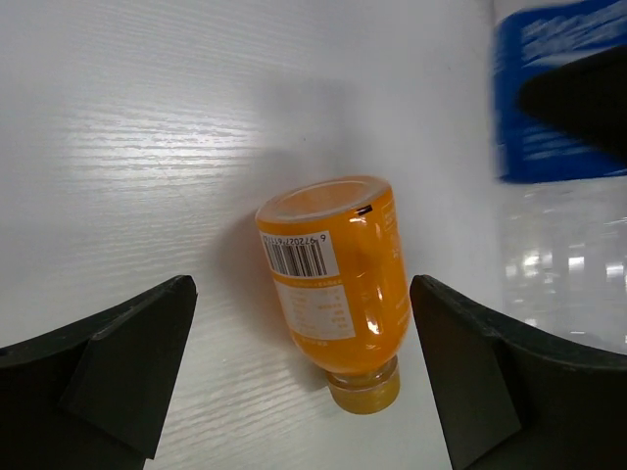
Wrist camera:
The orange bottle @ x=338, y=283 lies at a distance from pixel x=75, y=96 of about 0.14 m.
The camera's distance to pixel x=147, y=121 comes out to 0.18 m.
In this image, the depth of the orange bottle @ x=338, y=283 is roughly 0.16 m.
A straight line from pixel x=601, y=48 to pixel x=137, y=377 would be 0.20 m long.
Pixel x=65, y=434 has a depth from the camera of 0.07 m.
The estimated depth of pixel x=601, y=48 from the camera is 0.15 m.
Comparing pixel x=394, y=279 with pixel x=137, y=377, the object at greater depth is pixel x=394, y=279.
